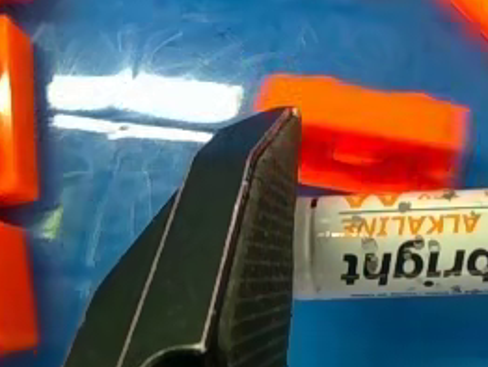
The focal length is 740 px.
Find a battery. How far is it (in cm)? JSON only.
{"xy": [472, 239], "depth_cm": 9.8}
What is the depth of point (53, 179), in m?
0.125
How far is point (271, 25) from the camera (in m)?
0.136
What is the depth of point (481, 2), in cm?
12.7
